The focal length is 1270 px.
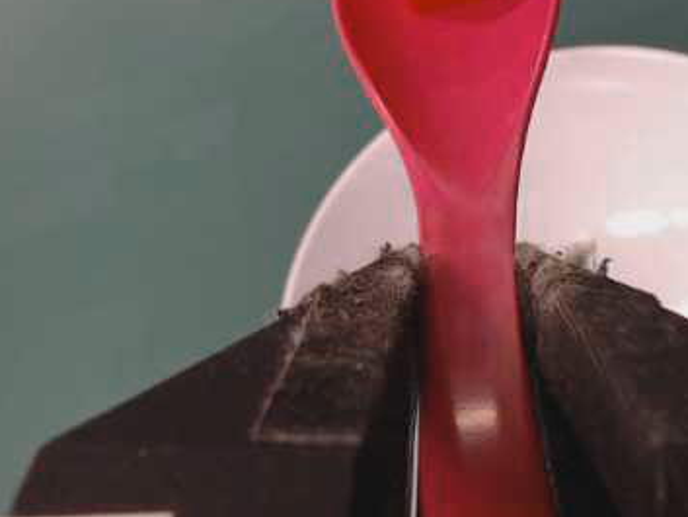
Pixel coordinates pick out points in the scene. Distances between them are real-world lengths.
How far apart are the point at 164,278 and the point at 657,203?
169 millimetres

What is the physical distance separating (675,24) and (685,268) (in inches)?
3.81

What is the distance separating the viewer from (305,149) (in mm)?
437

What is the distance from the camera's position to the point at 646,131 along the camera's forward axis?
34.8 centimetres

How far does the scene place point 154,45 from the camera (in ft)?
1.58

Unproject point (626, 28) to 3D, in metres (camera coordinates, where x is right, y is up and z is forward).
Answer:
(0.094, 0.077, 0.416)

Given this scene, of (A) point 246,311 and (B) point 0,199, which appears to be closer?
(A) point 246,311

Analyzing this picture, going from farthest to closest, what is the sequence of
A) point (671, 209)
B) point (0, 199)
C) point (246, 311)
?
point (0, 199) > point (246, 311) > point (671, 209)

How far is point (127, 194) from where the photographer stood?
0.45 meters

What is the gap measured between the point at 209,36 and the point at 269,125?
5.2cm

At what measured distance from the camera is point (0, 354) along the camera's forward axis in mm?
441

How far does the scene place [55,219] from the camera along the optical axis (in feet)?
1.51

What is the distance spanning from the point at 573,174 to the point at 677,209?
32 mm

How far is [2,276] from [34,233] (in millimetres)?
19

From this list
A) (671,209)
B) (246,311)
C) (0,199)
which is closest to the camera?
(671,209)

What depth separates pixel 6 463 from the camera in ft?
1.38

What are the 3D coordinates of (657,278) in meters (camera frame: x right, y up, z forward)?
(0.090, -0.006, 0.361)

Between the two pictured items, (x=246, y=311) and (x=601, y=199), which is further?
(x=246, y=311)

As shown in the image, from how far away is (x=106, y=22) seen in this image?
1.621 ft

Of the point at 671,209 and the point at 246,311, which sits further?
the point at 246,311

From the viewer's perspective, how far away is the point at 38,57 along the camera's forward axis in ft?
1.63

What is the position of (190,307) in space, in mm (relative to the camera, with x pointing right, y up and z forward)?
(-51, -16, 425)
